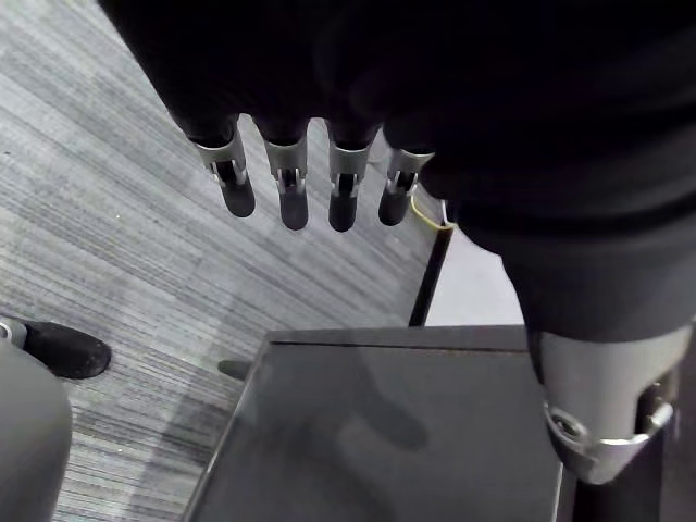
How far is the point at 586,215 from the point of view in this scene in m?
0.05

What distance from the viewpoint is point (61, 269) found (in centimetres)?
49.1

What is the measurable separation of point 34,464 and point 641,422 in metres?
0.21

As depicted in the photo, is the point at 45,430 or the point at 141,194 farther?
the point at 141,194

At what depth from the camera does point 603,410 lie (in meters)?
0.07

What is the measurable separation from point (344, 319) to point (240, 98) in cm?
69.2

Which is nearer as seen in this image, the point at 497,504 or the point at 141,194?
the point at 497,504

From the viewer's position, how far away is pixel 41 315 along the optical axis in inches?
18.74

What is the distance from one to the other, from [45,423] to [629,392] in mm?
212

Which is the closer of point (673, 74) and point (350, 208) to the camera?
point (673, 74)

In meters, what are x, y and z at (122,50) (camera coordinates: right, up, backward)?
(-0.403, 0.378, -0.560)

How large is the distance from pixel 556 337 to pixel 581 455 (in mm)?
37

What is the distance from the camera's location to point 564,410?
0.07 metres

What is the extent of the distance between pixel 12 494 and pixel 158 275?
490 millimetres

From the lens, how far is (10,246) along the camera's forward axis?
0.46 meters

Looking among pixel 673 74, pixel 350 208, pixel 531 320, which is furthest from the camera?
pixel 350 208

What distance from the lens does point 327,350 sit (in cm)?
30.0

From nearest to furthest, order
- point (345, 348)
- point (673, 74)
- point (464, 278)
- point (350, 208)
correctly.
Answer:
point (673, 74) → point (350, 208) → point (345, 348) → point (464, 278)

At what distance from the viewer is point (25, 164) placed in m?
0.48

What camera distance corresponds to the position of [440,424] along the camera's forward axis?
0.17 meters

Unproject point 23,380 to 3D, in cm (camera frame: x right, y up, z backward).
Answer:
(-15.6, -5.2, -15.1)

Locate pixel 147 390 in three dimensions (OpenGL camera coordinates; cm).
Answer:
(-34.2, -19.7, -53.6)

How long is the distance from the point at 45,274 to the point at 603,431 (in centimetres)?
65.8
